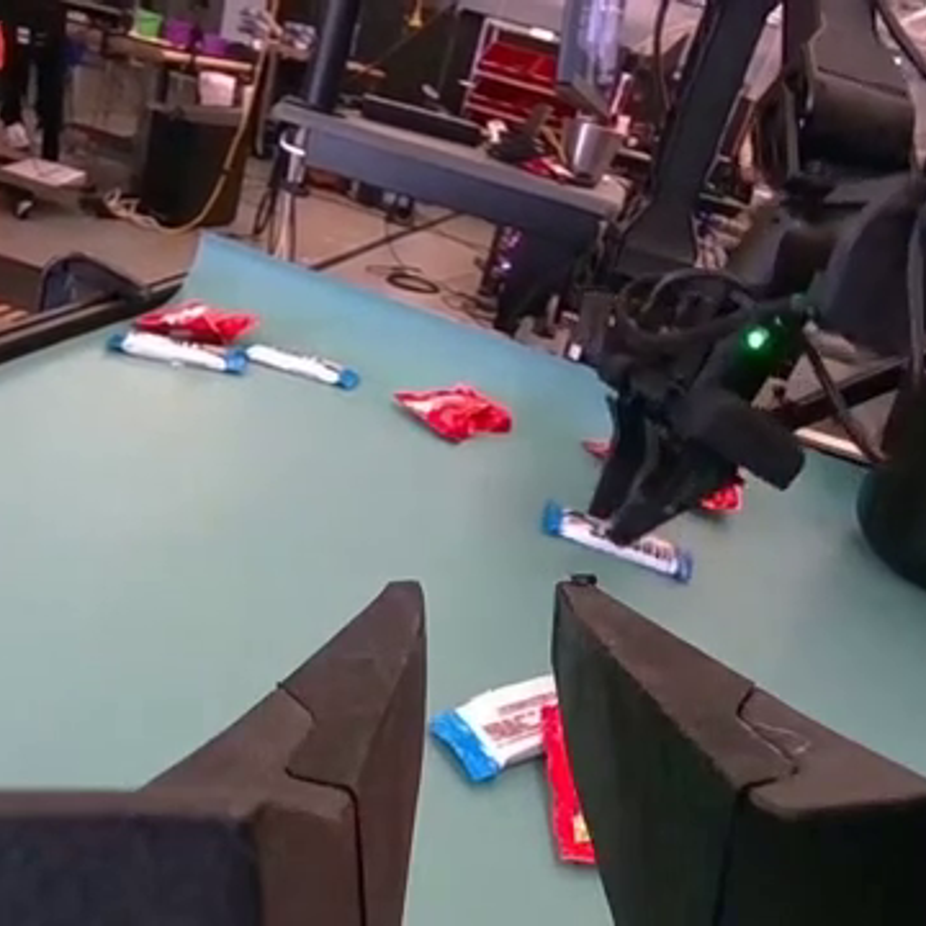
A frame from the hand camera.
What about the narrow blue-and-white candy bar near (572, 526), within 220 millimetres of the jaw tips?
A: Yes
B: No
B
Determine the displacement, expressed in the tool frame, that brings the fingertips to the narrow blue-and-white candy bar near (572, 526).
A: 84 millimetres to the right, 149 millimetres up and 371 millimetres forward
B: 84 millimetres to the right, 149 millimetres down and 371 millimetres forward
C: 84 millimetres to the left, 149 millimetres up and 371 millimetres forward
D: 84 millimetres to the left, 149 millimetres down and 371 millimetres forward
B
